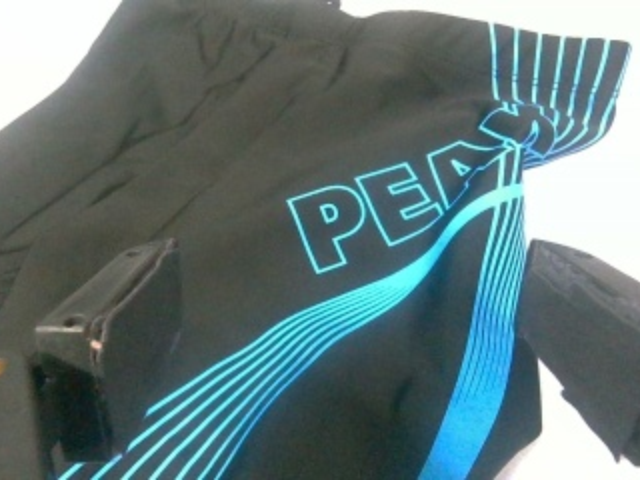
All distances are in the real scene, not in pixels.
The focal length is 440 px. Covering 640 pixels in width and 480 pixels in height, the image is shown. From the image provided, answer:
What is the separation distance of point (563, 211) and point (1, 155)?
0.329 metres

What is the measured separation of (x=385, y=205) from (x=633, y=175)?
113 millimetres

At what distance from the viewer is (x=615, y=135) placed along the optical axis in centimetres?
21.7

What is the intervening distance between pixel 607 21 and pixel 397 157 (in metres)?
0.176

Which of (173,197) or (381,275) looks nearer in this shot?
(381,275)

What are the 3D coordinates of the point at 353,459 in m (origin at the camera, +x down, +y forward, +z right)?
(0.075, 0.148, 0.011)

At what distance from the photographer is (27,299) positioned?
0.686 ft

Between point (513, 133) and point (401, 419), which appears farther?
point (513, 133)

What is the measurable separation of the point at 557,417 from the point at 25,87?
16.17 inches

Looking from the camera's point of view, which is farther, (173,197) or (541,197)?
(173,197)

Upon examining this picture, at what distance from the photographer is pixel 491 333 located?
154 millimetres

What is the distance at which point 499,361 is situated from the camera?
0.150m

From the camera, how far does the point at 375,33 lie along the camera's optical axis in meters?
0.264

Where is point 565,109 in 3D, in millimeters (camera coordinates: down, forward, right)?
(-67, 225, 125)

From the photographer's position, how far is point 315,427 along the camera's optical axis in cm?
15.4

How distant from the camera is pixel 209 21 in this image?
0.305 m

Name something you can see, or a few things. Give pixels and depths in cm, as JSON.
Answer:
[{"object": "striped leg", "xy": [441, 331], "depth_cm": 16.3}]

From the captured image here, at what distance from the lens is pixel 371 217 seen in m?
0.201
